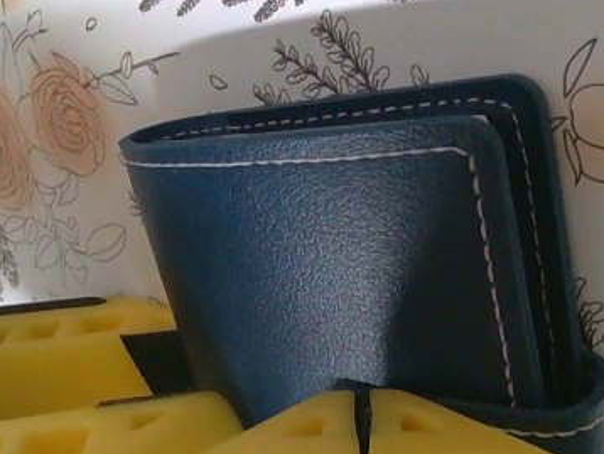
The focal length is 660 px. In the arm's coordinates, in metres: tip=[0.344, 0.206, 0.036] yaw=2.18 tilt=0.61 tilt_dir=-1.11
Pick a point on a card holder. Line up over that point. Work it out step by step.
Card holder: at (373, 237)
Where the gripper would land: (443, 338)
Error right in the image ≈ -0.002 m
Error up in the image ≈ 0.027 m
Image right, in the arm's axes = (cos(yaw), sin(yaw)) = (cos(2.18), sin(2.18)) = (-0.572, 0.820)
Image up, in the arm's axes = (-sin(yaw), cos(yaw)) = (-0.820, -0.572)
Move = error right × image right + error up × image up = -0.002 × (-0.572, 0.820) + 0.027 × (-0.820, -0.572) = (-0.021, -0.017) m
New position = tip + move = (0.344, 0.206) + (-0.021, -0.017) = (0.323, 0.189) m
Distance to move = √((-0.021)² + (-0.017)²) = 0.027 m
Lined up before the move (within 0.02 m)? 0.027 ≥ 0.02, so no
